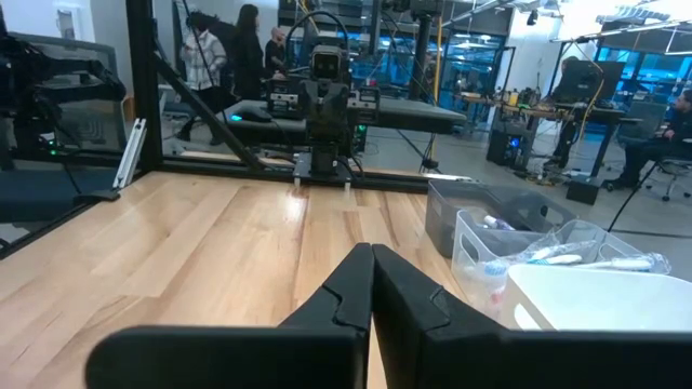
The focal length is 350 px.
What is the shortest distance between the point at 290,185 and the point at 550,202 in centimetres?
48.5

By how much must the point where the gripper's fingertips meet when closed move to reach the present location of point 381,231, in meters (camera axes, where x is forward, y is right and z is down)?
(0.464, 0.052, 0.038)

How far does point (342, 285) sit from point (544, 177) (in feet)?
16.716

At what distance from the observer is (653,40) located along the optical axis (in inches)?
170.19

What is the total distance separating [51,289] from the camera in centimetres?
35.8

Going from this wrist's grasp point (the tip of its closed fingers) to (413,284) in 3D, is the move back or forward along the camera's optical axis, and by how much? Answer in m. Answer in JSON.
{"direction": "back", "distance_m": 0.033}

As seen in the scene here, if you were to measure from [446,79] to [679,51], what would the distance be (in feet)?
8.976

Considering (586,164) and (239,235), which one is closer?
(239,235)

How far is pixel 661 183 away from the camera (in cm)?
444.7

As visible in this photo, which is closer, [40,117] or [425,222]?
[425,222]

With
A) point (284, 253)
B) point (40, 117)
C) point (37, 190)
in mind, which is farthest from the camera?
point (40, 117)

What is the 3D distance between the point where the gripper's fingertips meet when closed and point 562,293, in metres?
0.327

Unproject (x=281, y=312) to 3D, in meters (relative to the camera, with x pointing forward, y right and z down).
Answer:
(0.361, -0.063, 0.120)

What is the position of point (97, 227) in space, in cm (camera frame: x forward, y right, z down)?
(48.8, -34.5, 4.3)

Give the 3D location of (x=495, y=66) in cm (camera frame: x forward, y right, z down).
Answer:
(483.0, 212.4, -181.6)

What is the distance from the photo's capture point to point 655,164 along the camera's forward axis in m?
4.287

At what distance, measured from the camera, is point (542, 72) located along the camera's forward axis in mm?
4775

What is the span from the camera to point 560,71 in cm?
465.6

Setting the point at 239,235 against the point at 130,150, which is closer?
the point at 239,235

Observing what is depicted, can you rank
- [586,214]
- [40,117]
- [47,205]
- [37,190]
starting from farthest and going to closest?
[586,214] > [40,117] > [37,190] > [47,205]

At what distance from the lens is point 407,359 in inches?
2.64

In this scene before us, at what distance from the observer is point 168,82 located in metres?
0.682

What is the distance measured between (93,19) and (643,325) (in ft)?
16.301

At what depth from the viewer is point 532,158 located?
4.832 metres

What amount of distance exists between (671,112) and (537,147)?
4.838 ft

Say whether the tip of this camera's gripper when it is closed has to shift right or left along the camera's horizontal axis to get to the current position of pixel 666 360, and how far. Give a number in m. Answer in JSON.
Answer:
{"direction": "right", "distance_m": 0.021}

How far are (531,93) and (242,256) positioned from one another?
525.3cm
